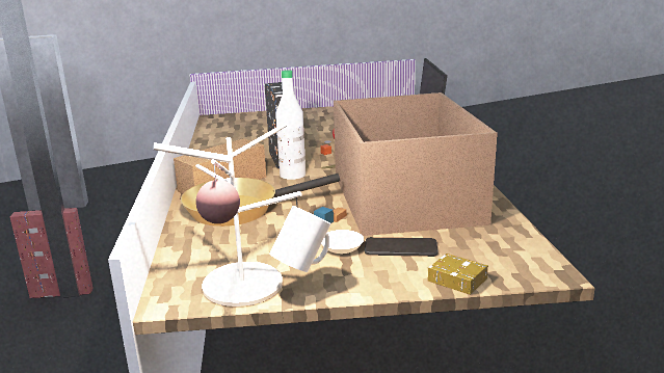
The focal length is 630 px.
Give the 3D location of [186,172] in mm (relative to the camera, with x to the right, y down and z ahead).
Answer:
(-389, -36, 1667)

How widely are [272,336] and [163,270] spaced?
3.094 ft

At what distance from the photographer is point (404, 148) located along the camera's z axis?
1.378 m

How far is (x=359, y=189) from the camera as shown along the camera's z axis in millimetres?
1426

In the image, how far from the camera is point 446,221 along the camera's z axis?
4.783 feet

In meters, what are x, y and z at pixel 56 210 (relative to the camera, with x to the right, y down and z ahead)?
(-1.034, 0.089, 2.307)

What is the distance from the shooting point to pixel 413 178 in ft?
4.616

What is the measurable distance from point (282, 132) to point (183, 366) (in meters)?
0.691

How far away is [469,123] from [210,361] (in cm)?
114.9

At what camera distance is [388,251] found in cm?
134.7

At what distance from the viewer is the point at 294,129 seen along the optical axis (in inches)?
68.75

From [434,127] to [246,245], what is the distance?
26.81 inches

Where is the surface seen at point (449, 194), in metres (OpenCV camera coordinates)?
(0.262, 0.019, 1.434)

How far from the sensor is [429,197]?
1430mm

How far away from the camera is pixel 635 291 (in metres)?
2.402

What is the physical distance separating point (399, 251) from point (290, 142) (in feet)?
1.810

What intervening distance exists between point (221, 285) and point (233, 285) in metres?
0.023

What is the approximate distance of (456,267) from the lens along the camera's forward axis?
123.1 centimetres

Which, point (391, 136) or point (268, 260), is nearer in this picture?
point (268, 260)
